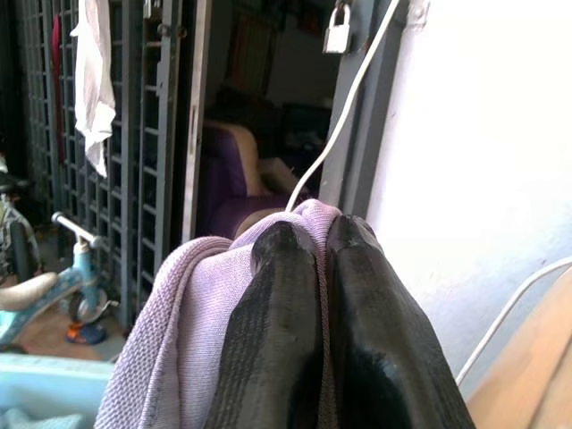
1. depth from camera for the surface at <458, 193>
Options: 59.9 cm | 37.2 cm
59.9 cm
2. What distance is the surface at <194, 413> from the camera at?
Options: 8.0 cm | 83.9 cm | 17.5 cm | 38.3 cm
8.0 cm
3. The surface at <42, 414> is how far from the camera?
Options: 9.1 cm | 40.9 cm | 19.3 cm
40.9 cm
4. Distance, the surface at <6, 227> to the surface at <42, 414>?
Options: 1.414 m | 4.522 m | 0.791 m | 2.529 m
1.414 m
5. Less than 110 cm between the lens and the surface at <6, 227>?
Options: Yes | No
No
